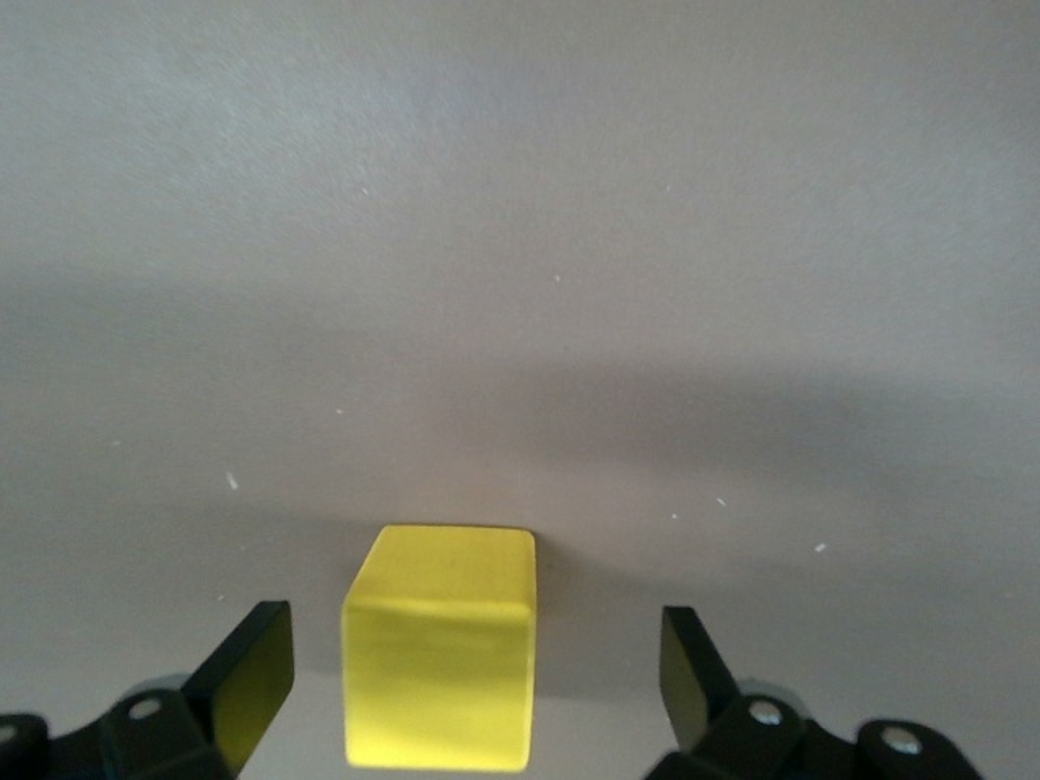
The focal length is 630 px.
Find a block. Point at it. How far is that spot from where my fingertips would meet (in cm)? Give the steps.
Where the fingertips would meet: pixel (482, 621), depth: about 16.4 cm
Block: pixel (437, 667), depth: about 16.2 cm
Ahead = object depth - fingertip depth = 16.2 - 16.4 = -0.2 cm
Right of the fingertips: about -1.2 cm
Down from the fingertips: about 1.1 cm
Straight-line distance = sqrt(ahead^2 + right^2 + down^2) = sqrt((-0.2)^2 + (-1.2)^2 + 1.1^2) = 1.6 cm
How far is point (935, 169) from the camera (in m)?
0.177
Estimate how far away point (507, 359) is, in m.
0.193
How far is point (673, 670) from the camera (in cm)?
13.5
